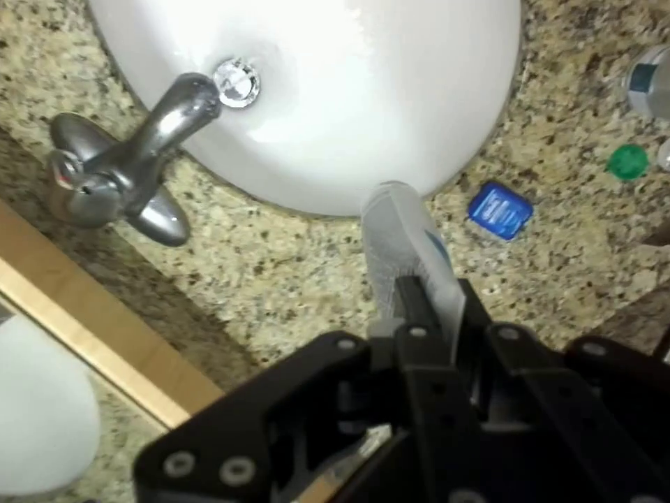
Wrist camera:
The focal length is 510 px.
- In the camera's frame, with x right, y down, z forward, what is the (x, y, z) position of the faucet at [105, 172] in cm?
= (-20.1, -6.9, 42.9)
